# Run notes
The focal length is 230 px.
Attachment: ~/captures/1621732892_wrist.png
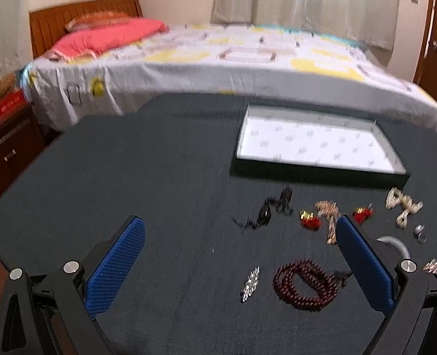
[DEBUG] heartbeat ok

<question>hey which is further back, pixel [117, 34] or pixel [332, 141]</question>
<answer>pixel [117, 34]</answer>
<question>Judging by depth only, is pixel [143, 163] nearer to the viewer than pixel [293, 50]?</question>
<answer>yes</answer>
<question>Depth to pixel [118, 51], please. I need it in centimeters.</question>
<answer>99</answer>
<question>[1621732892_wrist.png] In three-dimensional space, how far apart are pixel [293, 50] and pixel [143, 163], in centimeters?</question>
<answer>89</answer>
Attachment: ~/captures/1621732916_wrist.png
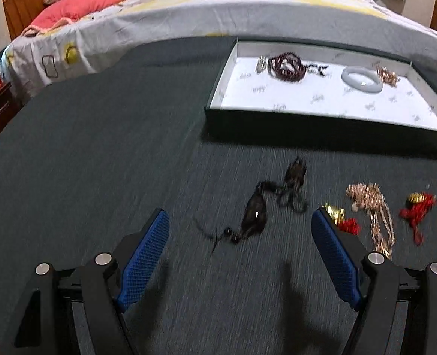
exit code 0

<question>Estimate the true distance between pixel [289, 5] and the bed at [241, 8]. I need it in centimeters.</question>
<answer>12</answer>
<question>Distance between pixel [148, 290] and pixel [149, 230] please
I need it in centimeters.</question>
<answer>7</answer>
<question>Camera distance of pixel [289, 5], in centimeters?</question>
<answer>41</answer>
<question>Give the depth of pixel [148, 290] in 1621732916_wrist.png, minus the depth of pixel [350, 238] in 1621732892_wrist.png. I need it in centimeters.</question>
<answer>5</answer>
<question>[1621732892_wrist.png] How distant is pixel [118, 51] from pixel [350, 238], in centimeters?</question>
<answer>126</answer>
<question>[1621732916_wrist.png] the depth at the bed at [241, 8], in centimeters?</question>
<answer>45</answer>
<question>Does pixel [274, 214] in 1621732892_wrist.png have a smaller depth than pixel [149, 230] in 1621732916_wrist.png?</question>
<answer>no</answer>
